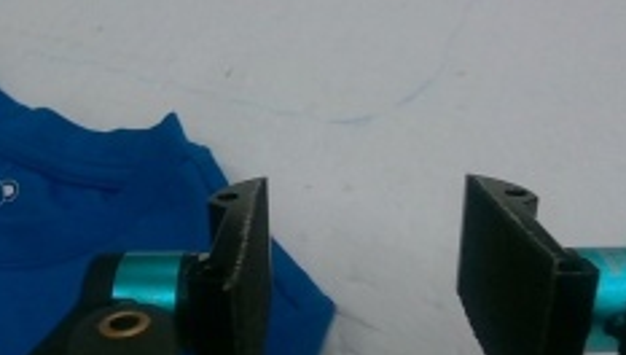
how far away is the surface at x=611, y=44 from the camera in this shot 20.6 cm
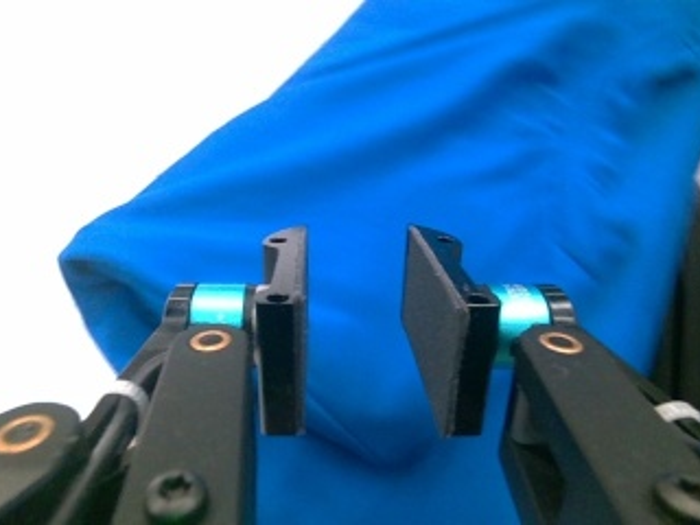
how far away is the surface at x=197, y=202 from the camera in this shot 17.3 cm
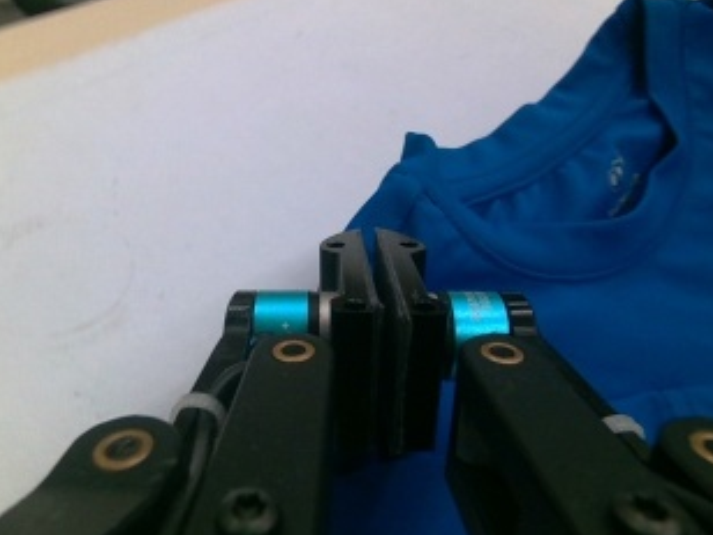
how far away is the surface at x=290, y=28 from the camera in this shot 28.1 cm
